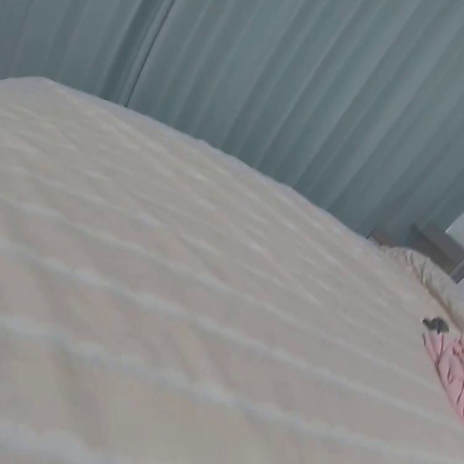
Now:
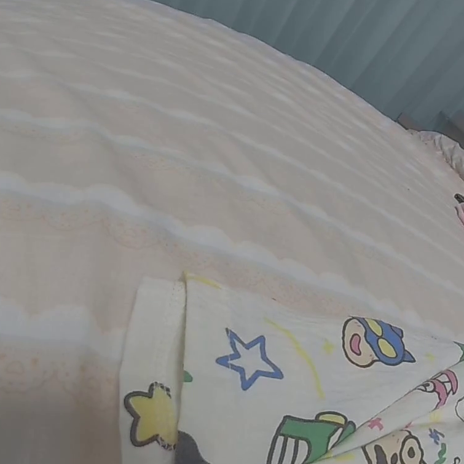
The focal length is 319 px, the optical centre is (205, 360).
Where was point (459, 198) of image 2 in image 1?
[427, 324]
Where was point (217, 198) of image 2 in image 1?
[169, 421]
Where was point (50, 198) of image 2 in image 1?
[8, 439]
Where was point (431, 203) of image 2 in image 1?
[396, 344]
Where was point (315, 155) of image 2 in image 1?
[281, 324]
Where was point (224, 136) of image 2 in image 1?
[189, 324]
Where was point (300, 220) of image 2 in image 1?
[252, 429]
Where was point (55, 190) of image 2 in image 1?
[13, 427]
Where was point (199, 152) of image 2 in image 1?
[160, 356]
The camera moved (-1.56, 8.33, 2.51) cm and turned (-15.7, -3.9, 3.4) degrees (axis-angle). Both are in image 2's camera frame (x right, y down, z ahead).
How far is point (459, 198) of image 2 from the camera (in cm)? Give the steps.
Same point in image 1: (427, 324)
Lens distortion: too large to triangulate
Depth ≈ 62.3 cm
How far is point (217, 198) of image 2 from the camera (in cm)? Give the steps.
Same point in image 1: (169, 421)
Lens distortion: too large to triangulate
Depth ≈ 18.4 cm
